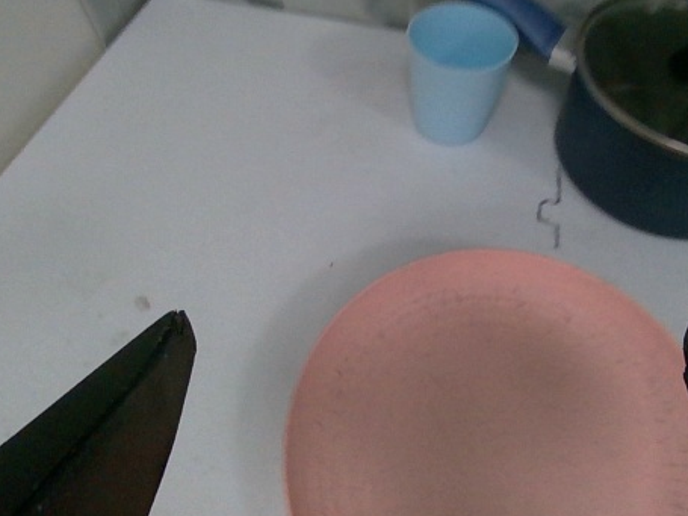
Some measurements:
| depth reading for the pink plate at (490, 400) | 0.337 m. |
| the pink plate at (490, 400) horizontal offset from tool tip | Right by 0.058 m. |
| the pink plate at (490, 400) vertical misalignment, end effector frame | Down by 0.201 m. |
